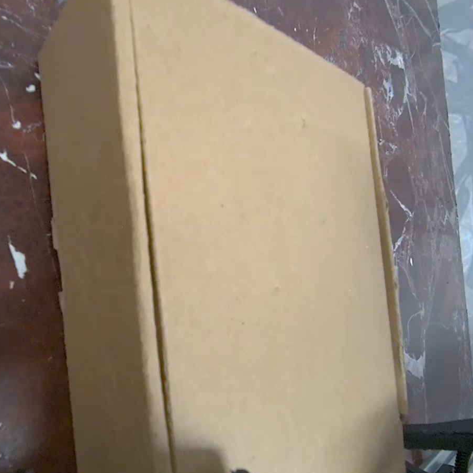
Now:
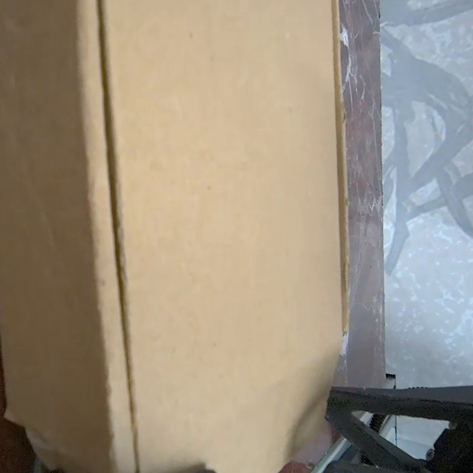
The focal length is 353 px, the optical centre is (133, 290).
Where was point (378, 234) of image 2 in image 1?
[454, 247]
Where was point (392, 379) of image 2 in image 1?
out of view
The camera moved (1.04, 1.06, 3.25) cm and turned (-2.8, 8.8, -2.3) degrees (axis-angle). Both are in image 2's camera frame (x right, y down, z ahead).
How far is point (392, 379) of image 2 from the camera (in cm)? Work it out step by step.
In image 1: out of view, so can't triangulate
Depth by eye ≈ 53.5 cm
